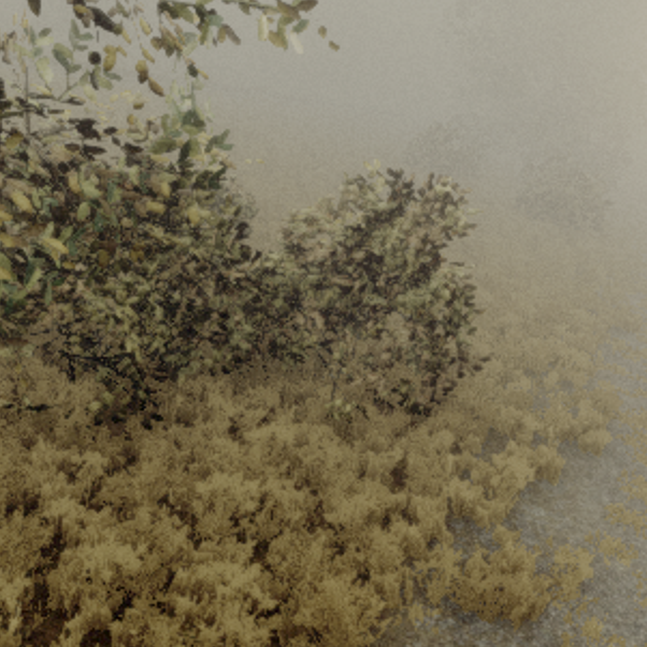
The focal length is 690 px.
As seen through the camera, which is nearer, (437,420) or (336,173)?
(437,420)

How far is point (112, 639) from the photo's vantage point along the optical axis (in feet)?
19.8

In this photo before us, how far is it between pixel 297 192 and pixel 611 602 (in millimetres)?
18925

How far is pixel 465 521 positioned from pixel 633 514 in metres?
2.53

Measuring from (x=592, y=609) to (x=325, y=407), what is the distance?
4350 millimetres

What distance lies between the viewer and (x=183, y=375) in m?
9.48

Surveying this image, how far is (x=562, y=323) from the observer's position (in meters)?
16.5

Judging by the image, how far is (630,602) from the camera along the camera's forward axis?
7481mm

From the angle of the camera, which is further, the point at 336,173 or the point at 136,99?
the point at 336,173

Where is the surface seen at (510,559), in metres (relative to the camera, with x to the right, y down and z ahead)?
(2.10, 2.62, 7.45)

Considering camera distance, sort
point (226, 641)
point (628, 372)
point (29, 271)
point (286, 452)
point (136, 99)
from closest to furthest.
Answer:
point (226, 641), point (29, 271), point (136, 99), point (286, 452), point (628, 372)

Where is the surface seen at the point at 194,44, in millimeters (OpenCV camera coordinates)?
(-896, -2019, 5103)

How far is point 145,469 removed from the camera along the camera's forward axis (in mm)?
7655

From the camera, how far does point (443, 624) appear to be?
6.73 m

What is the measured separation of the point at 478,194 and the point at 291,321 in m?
28.0

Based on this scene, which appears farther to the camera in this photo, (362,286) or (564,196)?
(564,196)

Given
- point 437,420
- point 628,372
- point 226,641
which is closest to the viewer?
point 226,641

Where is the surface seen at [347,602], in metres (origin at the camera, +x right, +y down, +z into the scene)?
(0.24, 2.47, 6.15)

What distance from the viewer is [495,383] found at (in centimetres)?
1255

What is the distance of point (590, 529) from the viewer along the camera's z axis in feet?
28.5

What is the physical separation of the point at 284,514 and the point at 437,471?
2.28 metres

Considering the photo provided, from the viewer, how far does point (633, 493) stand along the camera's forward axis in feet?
32.0

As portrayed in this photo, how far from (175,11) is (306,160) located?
27676 millimetres
